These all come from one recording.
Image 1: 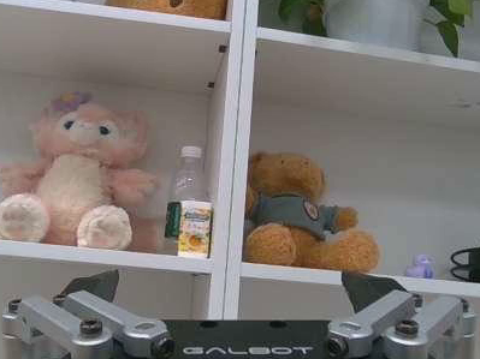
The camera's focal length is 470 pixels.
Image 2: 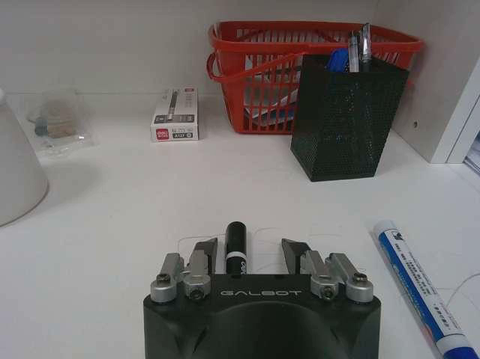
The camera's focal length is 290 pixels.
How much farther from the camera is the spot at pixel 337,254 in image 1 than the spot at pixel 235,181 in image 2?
0.406 m
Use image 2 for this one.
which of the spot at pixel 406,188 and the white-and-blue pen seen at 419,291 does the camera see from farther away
the spot at pixel 406,188
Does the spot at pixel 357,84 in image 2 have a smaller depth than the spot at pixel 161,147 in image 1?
yes
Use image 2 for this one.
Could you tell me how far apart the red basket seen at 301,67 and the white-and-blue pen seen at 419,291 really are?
0.220 m
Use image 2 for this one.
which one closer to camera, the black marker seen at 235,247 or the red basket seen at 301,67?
the black marker
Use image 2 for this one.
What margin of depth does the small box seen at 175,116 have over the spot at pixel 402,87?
0.122 m
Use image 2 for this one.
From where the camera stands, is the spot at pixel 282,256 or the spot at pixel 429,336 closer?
the spot at pixel 429,336
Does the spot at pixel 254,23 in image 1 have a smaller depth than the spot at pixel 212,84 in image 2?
no
